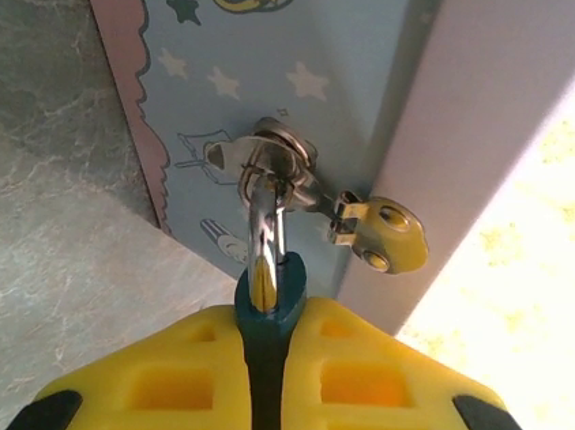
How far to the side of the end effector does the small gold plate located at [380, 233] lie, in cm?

1.8 centimeters to the right.

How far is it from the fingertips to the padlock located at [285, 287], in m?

0.015 meters.

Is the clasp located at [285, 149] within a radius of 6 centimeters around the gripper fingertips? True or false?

True.

